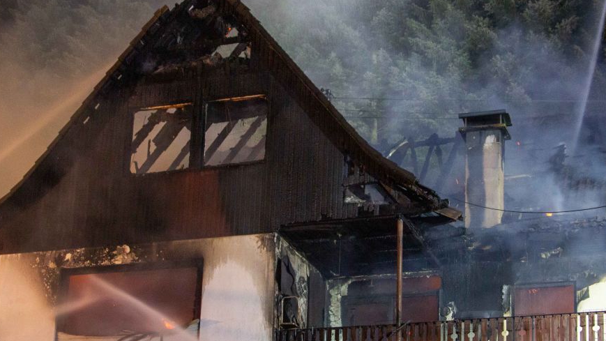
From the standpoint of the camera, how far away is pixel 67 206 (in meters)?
23.6

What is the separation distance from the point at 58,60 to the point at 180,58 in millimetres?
28873

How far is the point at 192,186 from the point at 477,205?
262 inches

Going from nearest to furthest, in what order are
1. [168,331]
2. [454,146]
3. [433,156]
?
[168,331]
[454,146]
[433,156]

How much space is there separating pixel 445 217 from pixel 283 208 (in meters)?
3.48

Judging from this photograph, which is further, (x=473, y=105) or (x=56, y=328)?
(x=473, y=105)

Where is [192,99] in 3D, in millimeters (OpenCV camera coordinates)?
(-2554, -1640, 23576)

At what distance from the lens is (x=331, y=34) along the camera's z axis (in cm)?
4697

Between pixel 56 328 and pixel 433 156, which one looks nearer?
pixel 56 328

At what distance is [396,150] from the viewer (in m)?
28.0

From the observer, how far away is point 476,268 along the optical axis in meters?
23.1

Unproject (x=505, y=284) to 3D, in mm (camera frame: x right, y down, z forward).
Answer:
(4565, 2574, 22722)

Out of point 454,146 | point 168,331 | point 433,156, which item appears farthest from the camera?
point 433,156

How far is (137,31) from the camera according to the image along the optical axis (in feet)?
165

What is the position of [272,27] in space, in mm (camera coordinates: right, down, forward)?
(-1445, -6751, 48147)

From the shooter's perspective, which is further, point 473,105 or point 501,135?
point 473,105

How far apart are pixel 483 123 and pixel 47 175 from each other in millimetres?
10483

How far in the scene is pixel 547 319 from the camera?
65.1 ft

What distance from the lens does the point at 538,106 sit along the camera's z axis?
136ft

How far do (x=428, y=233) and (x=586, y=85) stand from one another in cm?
2086

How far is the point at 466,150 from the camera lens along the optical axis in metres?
24.6

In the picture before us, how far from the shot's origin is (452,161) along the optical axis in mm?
26665

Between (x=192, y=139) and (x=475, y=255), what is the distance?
6954 mm
